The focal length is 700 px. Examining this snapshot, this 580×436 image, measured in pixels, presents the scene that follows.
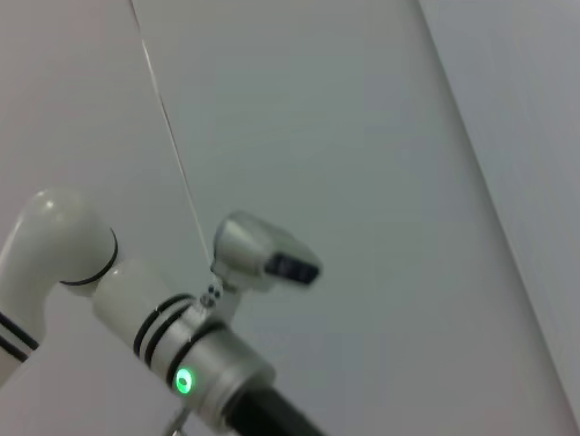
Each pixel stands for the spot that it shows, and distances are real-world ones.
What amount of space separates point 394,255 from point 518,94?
0.262 meters

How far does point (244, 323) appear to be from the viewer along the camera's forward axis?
0.896 m

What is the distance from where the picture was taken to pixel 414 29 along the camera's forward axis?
1032mm

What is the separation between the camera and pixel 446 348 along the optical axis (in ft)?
3.126

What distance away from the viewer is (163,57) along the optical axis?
0.940m

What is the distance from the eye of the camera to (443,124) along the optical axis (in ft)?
3.357

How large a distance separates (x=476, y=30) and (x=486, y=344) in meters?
0.418

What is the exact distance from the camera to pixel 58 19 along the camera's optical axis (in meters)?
0.914

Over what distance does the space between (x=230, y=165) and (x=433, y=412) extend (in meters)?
0.427

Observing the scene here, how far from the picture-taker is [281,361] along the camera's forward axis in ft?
2.942

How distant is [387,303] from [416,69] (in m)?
0.343

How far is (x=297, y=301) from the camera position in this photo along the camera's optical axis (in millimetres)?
920

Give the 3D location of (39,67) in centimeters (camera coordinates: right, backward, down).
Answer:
(-31.4, -89.7, -18.8)

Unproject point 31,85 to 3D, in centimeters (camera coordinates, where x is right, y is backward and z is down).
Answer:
(-32.2, -89.0, -16.5)

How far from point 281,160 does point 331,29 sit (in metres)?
0.207

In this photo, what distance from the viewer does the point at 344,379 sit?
91.1 cm

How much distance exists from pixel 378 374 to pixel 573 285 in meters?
0.272

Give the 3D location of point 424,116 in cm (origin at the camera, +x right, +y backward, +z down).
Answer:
(19.5, -101.8, -14.7)
